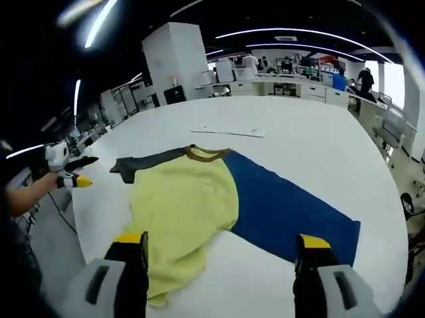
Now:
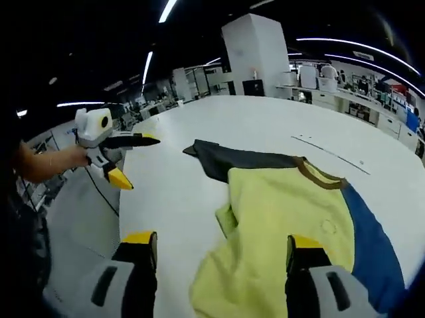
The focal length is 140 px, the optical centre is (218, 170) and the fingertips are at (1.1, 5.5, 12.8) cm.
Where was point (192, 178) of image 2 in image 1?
[116, 188]
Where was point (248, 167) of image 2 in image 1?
[148, 166]
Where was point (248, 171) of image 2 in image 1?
[148, 169]
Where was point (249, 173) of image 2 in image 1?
[148, 171]
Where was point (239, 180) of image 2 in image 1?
[142, 178]
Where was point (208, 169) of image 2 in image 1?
[126, 178]
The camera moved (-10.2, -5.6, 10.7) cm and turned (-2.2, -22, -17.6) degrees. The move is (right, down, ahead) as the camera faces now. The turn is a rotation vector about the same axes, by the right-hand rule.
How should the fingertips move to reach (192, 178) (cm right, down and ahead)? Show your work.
In image 1: (116, 188)
Lens distortion: too large to triangulate
Depth ≈ 34.0 cm
Right of the camera ≈ -6.6 cm
Down from the camera ≈ 2.1 cm
From the fingertips = (right, down, depth) - fingertips = (-6.6, 2.1, 34.0) - (1.1, 5.5, 12.8) = (-7.7, -3.4, 21.2) cm
Between the fingers? no
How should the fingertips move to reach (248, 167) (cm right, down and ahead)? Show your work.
In image 1: (148, 166)
Lens distortion: too large to triangulate
Depth ≈ 32.6 cm
Right of the camera ≈ 6.8 cm
Down from the camera ≈ -0.7 cm
From the fingertips = (right, down, depth) - fingertips = (6.8, -0.7, 32.6) - (1.1, 5.5, 12.8) = (5.7, -6.2, 19.8) cm
Between the fingers? no
